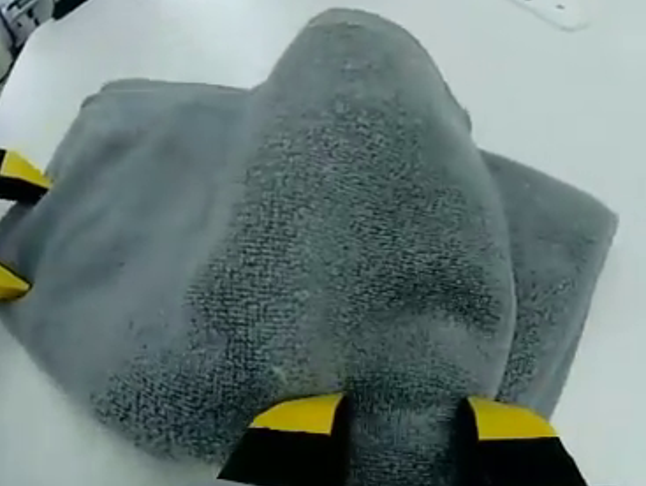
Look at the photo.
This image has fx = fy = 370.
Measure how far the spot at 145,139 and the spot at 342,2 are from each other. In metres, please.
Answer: Close to 0.21 m.
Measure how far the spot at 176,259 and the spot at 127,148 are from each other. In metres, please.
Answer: Close to 0.09 m.
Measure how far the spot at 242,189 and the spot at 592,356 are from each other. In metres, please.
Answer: Close to 0.14 m.
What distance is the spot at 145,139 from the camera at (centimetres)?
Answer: 20 cm or so.
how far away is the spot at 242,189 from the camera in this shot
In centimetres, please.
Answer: 11 cm from the camera.
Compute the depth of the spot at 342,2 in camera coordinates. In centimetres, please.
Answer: Somewhere near 28 cm.
